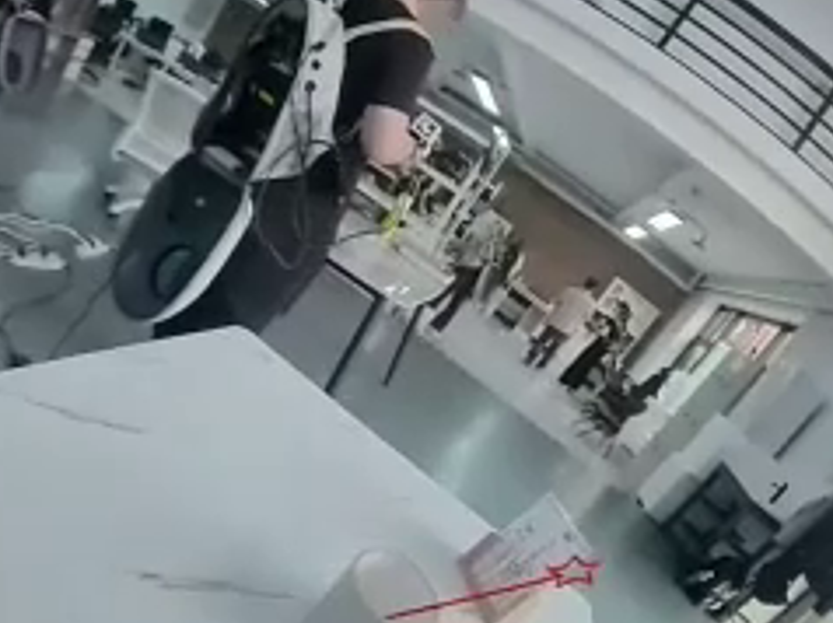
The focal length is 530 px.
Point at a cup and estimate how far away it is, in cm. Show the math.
Position in the image: (376, 586)
Edge pixels: (314, 608), (436, 591)
Size in the image = sqrt((436 - 314)^2 + (608 - 591)^2) = 123 px
Real size: about 10.3 cm
Distance = focal length * real size / size in the image = 530 * 10.3 / 123 = 44.4 cm
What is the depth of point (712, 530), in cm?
344.6
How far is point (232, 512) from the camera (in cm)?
50.1
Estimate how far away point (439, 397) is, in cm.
363.6
